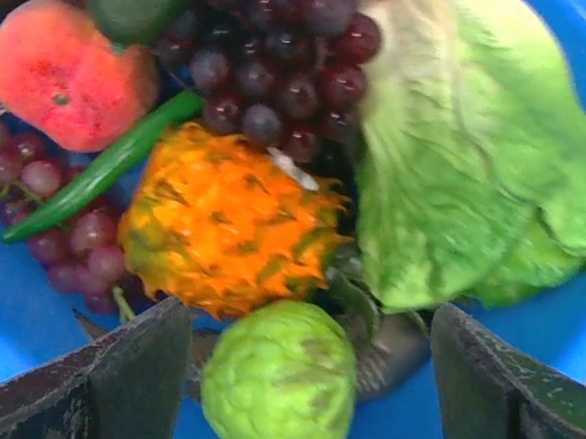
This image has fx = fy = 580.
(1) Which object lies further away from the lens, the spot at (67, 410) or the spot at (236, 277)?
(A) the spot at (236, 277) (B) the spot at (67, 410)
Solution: A
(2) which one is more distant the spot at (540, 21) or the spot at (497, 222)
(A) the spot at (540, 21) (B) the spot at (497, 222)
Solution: A
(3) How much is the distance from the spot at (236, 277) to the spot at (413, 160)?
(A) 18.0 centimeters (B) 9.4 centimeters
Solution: B
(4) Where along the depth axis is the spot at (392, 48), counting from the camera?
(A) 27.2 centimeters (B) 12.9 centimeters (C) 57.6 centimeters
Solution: A
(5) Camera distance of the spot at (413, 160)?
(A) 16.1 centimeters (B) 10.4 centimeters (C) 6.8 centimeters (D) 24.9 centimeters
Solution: D
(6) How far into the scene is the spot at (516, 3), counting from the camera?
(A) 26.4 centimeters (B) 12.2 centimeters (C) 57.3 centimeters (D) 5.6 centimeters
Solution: A
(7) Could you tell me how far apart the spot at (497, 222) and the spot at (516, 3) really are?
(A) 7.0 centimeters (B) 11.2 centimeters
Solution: B
